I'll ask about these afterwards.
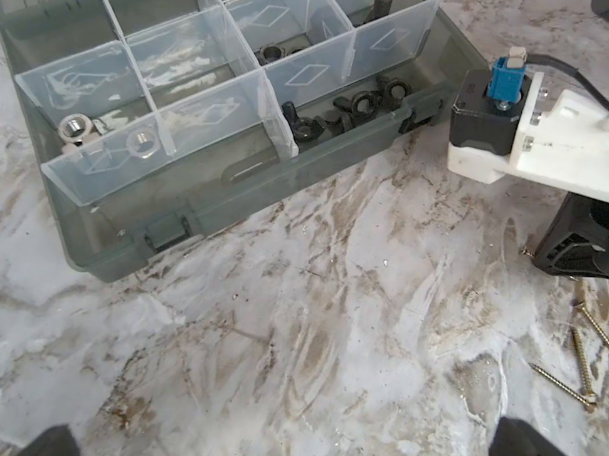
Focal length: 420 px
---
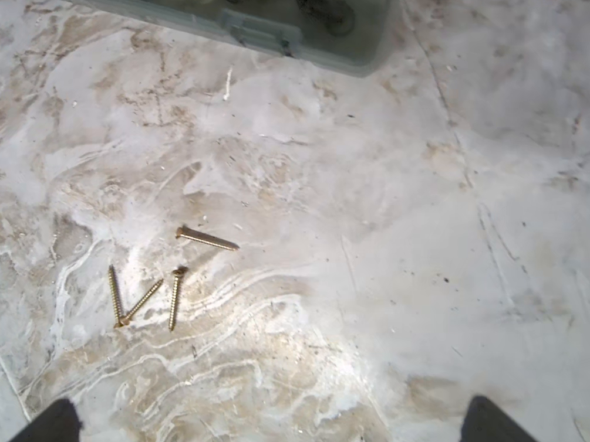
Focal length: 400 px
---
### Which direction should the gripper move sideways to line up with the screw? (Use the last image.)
left

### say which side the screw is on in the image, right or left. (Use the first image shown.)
right

